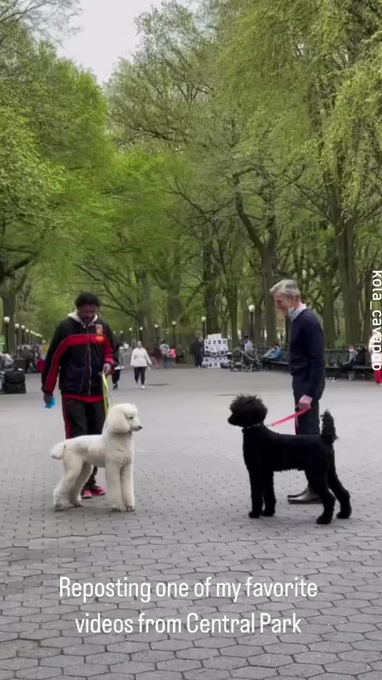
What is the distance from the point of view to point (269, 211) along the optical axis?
34.9 metres

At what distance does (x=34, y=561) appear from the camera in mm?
6316

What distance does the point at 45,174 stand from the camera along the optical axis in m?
26.1

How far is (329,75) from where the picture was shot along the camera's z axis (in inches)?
923

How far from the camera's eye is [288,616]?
4.99 metres

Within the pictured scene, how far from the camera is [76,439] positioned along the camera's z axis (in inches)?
312

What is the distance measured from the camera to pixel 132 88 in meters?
43.3

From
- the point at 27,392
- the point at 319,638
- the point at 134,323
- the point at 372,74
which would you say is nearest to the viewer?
the point at 319,638

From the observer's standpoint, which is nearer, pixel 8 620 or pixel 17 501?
pixel 8 620

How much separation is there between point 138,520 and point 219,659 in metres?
3.30

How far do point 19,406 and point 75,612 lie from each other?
1843cm

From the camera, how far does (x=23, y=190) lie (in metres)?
25.2

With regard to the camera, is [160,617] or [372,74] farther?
[372,74]

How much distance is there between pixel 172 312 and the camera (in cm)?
5344

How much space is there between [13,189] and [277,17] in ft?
26.3

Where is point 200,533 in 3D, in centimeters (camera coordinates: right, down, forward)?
(7, 141, 704)

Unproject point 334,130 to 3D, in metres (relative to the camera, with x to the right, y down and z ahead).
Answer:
(3.25, -4.72, 21.90)

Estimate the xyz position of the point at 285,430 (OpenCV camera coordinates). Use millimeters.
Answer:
(1432, 1382, 14730)

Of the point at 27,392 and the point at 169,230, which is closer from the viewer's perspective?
the point at 27,392

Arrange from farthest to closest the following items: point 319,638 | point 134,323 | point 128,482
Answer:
point 134,323 → point 128,482 → point 319,638

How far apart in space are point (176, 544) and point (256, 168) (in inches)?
1069

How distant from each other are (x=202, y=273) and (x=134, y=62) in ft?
39.0

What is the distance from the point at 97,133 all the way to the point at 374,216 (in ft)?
35.3
